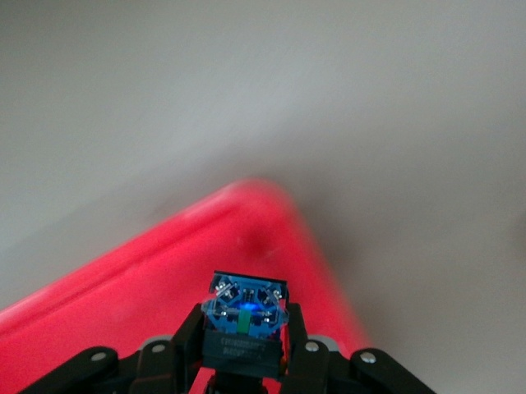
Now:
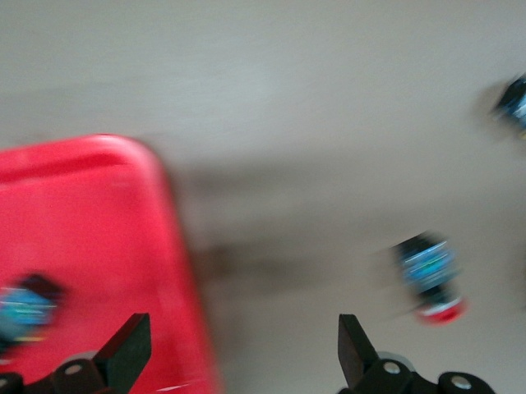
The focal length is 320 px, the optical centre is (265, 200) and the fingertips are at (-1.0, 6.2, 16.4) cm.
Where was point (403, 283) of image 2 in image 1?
out of view
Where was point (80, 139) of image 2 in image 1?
[211, 197]
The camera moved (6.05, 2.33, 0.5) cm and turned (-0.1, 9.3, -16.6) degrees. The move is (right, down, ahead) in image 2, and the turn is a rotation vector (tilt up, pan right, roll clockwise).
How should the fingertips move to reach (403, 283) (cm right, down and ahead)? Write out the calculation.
Match in image 1: out of view, so can't triangulate
Estimated depth ≈ 30.8 cm
Right of the camera ≈ 13.4 cm
Down from the camera ≈ 8.1 cm
From the fingertips = (right, down, depth) − fingertips = (13.4, 8.1, 30.8) − (-1.0, 6.2, 16.4) = (14.4, 1.9, 14.4) cm
Between the fingers? no
